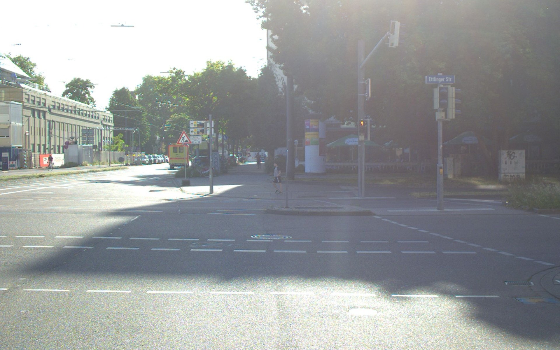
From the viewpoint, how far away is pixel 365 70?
45.4 meters

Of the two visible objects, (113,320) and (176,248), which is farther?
(176,248)

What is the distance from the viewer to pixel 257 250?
54.3ft

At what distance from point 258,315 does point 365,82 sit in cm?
3707

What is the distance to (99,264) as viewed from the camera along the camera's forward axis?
14.2 metres

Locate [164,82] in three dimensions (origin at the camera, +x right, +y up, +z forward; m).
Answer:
(-8.97, 6.98, 78.98)

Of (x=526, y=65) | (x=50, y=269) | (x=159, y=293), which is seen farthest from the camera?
(x=526, y=65)

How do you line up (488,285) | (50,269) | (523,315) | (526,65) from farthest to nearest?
(526,65), (50,269), (488,285), (523,315)

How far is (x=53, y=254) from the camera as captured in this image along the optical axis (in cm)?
1536

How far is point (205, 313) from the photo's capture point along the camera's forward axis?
10.1 m

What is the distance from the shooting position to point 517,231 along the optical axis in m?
20.3

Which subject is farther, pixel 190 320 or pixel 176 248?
pixel 176 248

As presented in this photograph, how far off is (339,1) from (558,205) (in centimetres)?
2511

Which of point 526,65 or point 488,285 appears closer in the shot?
point 488,285

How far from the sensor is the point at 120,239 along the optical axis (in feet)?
59.9

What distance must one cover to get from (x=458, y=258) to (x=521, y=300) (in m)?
4.28

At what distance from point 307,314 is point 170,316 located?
4.54 feet

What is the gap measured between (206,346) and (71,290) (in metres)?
3.70

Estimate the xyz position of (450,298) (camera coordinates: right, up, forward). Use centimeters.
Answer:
(197, -144, 1141)

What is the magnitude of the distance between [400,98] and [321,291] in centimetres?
3351

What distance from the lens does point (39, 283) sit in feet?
39.8

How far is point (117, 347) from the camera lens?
8.32m

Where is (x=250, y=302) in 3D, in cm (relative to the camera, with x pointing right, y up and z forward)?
(-30, -140, 1080)
